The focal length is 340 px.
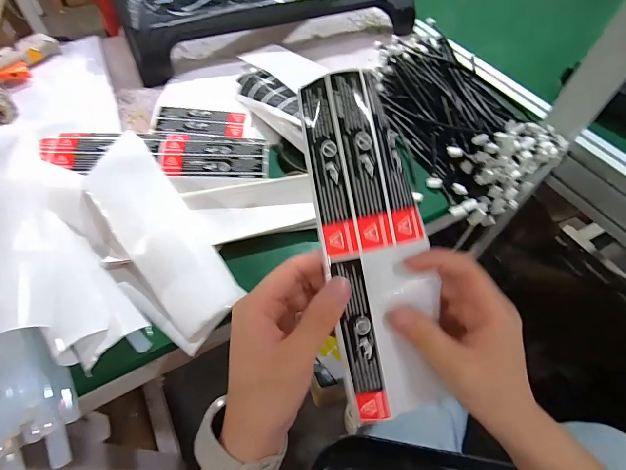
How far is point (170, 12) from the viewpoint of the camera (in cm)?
48.2

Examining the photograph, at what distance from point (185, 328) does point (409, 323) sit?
19.8 cm

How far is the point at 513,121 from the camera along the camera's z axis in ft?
1.373

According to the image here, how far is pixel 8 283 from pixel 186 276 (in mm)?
147

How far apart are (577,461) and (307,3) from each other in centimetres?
64.3

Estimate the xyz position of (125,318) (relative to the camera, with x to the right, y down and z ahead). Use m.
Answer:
(-0.167, 0.075, 0.303)

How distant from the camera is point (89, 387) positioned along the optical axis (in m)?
0.290

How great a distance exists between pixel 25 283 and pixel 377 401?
1.026ft

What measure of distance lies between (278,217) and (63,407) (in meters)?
0.250

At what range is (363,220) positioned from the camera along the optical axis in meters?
0.228

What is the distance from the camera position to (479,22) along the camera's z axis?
4.077 ft

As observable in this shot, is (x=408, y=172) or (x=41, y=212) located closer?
(x=41, y=212)

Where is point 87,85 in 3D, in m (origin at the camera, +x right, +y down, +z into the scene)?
(-0.333, -0.220, 0.502)

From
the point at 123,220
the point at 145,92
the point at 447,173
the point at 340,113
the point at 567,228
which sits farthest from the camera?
the point at 567,228

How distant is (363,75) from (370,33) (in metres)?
0.487

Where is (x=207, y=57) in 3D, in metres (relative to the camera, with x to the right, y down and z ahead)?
(-0.177, -0.298, 0.571)

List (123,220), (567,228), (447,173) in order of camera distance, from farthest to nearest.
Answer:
(567,228) → (447,173) → (123,220)

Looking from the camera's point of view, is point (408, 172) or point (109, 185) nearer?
point (109, 185)

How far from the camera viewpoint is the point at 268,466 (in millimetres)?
208

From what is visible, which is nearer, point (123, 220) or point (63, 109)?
point (123, 220)

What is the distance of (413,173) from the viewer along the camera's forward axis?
0.439m

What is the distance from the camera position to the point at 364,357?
0.234 meters

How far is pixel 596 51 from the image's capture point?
1.284 feet
